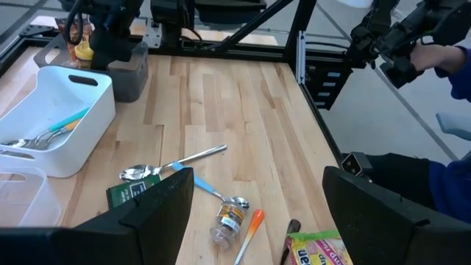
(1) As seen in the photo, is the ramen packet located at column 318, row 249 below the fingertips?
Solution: Yes.
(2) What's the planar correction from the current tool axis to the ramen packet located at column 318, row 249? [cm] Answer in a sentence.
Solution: For a straight-on approach to the ramen packet located at column 318, row 249, shift the end effector 9.9 cm to the right and 20.2 cm down.
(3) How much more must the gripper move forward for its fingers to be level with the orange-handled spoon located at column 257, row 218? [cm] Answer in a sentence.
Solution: Only counting the approach direction, the orange-handled spoon located at column 257, row 218 is forward of the fingertip plane by 22.3 cm.
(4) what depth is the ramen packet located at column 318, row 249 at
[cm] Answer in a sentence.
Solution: Measured from the camera, the ramen packet located at column 318, row 249 is 32.3 cm away.
